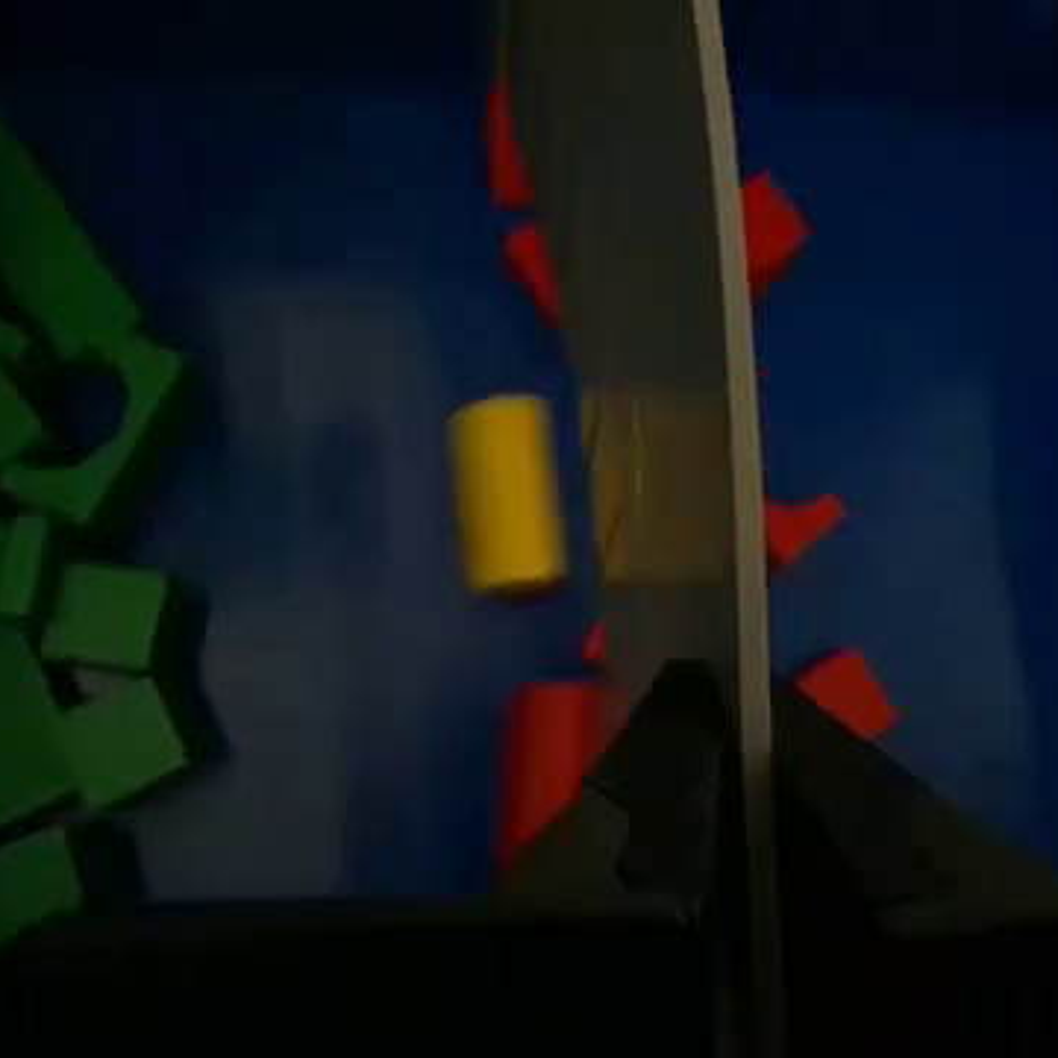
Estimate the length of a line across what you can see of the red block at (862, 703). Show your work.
Physical span ~ 3.2 cm
Opposite edges: (820, 661), (887, 728)
Apparent span = sqrt((887 - 820)**2 + (728 - 661)**2) = 95 px
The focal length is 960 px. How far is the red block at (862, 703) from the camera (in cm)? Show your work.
Distance = focal length * physical span / apparent span = 960 * 3.2 / 95 = 32.3 cm
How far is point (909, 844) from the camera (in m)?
0.064
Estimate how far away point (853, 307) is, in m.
0.361
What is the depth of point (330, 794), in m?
0.301
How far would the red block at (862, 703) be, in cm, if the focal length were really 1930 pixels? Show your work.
Distance = focal length * physical span / apparent span = 1930 * 3.2 / 95 = 65.0 cm
